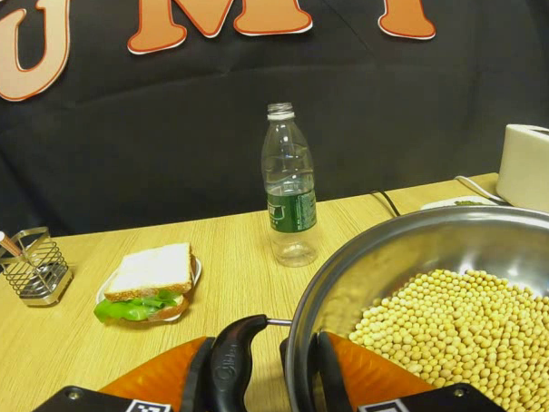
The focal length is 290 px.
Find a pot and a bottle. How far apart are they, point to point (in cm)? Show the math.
Pot: at (355, 278), depth ~ 17.2 cm
Bottle: at (286, 157), depth ~ 30.4 cm
Offset in the image plane ~ 11.3 cm
Depth offset = 30.4 - 17.2 = 13.2 cm
Total distance = sqrt(offset in the image plane**2 + depth offset**2) = sqrt(11.3**2 + 13.2**2) = 17.4 cm
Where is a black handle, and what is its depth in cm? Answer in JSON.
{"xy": [230, 364], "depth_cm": 10.3}
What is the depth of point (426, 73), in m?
0.486
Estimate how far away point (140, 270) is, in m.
0.310
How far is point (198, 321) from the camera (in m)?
0.281
